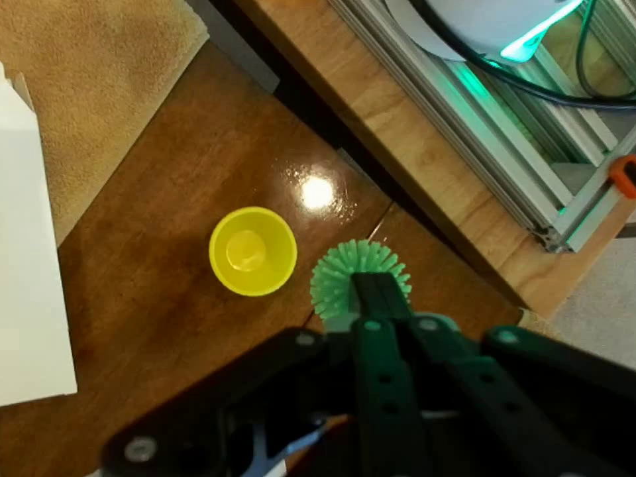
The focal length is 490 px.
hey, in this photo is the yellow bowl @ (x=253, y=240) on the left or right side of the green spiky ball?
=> left
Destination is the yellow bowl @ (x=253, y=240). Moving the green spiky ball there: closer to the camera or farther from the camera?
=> farther
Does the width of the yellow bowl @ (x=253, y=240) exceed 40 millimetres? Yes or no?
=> yes
